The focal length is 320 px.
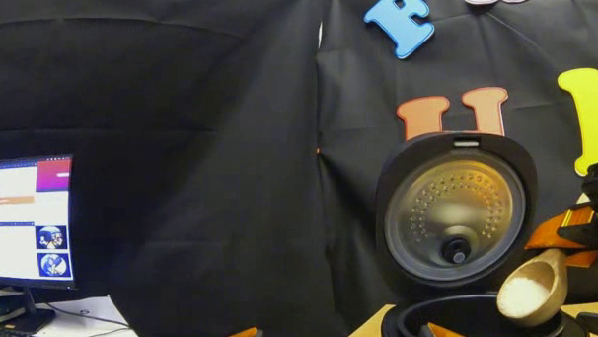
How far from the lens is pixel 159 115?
0.77 metres

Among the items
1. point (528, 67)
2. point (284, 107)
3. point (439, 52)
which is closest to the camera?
point (528, 67)

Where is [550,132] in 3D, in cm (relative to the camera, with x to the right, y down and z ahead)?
(57.3, -11.6, 55.3)

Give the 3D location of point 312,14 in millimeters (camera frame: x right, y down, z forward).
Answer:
(27, -686, 1092)

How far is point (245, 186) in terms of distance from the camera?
87.9 centimetres

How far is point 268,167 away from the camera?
923 millimetres

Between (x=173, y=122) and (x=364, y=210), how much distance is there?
0.62 metres

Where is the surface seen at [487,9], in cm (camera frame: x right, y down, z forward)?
(50.6, -54.4, 66.9)

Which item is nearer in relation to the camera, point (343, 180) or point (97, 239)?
point (97, 239)

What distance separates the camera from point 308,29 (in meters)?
1.07

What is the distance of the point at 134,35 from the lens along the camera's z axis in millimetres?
722

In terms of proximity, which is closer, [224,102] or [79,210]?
[79,210]

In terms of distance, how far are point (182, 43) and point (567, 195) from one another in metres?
1.09

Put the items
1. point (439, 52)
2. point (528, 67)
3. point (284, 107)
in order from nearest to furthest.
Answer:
1. point (528, 67)
2. point (439, 52)
3. point (284, 107)

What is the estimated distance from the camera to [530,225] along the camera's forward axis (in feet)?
1.06

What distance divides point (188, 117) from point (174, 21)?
349 millimetres

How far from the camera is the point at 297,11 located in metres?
1.05

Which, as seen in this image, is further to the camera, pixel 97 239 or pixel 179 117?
pixel 179 117

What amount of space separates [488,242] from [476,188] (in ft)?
0.31

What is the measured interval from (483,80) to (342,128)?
0.46m

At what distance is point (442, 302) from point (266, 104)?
79.4cm

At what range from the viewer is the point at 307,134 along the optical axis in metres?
1.01

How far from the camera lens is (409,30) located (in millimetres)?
867
